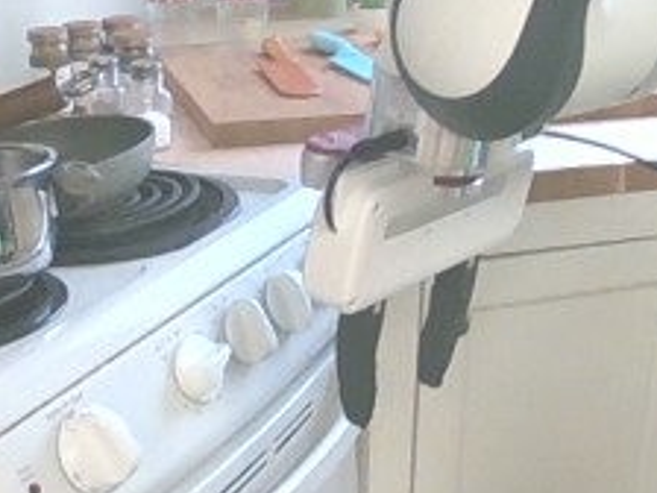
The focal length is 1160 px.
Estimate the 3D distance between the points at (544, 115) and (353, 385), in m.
0.25
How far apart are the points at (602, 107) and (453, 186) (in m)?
0.12
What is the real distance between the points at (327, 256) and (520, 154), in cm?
16.8
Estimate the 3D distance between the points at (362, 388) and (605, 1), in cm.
29.2
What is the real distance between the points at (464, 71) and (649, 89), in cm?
13.3
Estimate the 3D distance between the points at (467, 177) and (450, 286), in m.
0.10
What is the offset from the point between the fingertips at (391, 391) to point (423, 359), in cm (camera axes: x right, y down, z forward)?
2.7, -2.1, 2.5
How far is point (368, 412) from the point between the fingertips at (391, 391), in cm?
4.7
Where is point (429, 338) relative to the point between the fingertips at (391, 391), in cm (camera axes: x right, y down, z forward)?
2.9, -3.5, 1.6
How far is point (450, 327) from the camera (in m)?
0.80
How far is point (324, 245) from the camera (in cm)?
66.9
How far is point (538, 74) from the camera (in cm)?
52.1
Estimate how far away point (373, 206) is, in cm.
65.4
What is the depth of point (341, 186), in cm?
65.0
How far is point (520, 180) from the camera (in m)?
0.77
